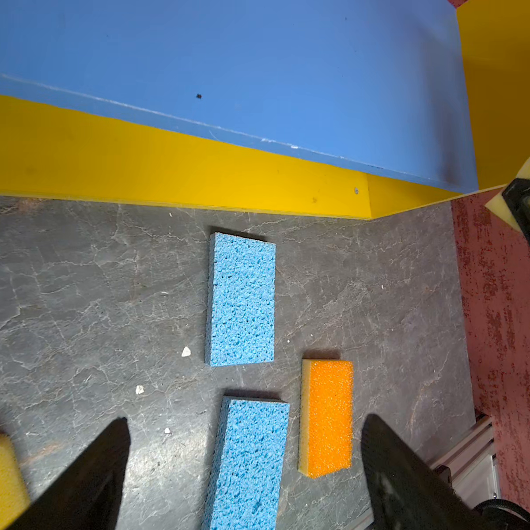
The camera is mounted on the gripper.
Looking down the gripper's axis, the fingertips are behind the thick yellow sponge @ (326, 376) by 7.6 in.
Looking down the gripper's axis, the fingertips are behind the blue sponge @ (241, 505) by 3.6 in.
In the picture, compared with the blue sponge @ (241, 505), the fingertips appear higher.
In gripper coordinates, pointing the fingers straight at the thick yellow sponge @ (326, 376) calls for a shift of 3.8 in right and 7.0 in down.
